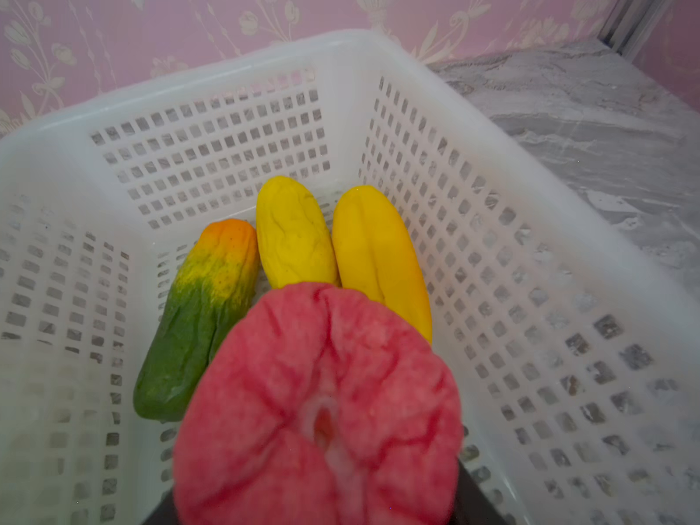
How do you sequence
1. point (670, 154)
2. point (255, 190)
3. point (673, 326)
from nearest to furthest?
point (673, 326) → point (255, 190) → point (670, 154)

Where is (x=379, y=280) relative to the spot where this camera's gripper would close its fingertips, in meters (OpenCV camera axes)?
(0.024, -0.040, 0.068)

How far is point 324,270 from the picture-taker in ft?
0.577

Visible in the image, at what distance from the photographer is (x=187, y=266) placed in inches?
7.11

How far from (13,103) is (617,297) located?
0.645m

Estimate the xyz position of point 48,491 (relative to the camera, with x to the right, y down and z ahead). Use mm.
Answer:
(-133, 94, 121)

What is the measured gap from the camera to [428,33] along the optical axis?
1.280 ft

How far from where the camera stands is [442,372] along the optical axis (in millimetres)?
73

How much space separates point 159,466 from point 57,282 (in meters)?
0.117

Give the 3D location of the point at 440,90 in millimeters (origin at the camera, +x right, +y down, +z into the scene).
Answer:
(48, -87, 161)

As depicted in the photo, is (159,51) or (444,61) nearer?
(159,51)

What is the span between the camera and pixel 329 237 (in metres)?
0.194

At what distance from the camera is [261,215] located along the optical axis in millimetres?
198

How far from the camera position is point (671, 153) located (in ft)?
0.927

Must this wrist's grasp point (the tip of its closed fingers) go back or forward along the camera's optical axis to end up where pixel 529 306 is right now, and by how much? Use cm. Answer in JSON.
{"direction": "forward", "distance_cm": 4.1}

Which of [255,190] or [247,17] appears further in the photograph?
[247,17]

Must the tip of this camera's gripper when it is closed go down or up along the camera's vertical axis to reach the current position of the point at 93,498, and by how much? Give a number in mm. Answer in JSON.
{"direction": "down", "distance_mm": 59}

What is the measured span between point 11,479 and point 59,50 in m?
0.450

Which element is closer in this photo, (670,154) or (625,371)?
(625,371)

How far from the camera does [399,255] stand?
6.63 inches

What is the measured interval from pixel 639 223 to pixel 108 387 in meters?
0.387

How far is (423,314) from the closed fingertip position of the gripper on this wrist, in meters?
0.075

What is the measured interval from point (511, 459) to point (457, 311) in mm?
72

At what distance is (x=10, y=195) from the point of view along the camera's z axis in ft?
0.496

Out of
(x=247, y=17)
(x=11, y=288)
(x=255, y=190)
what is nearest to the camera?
(x=11, y=288)

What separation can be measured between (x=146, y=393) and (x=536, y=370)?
0.193 m

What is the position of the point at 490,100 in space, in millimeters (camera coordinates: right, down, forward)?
(154, -169, 339)
